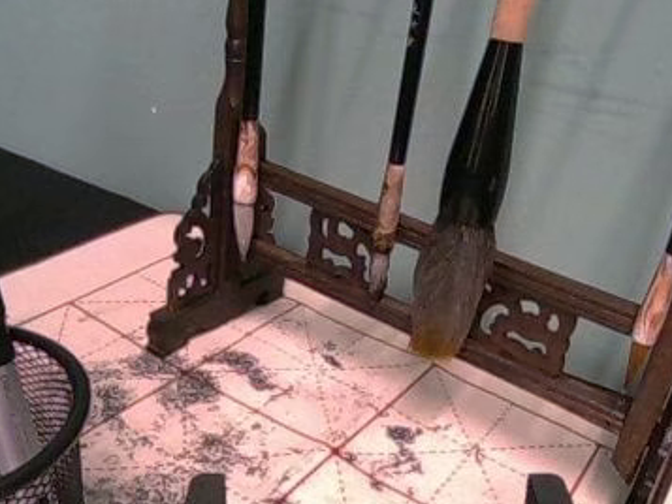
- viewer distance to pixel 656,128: 38.3 centimetres
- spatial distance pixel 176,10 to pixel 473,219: 30.8 centimetres
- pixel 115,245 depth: 52.0 centimetres
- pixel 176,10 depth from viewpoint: 51.0 centimetres
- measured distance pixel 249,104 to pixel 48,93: 29.7 centimetres
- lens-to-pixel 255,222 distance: 40.7 centimetres
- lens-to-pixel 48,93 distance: 59.8 centimetres
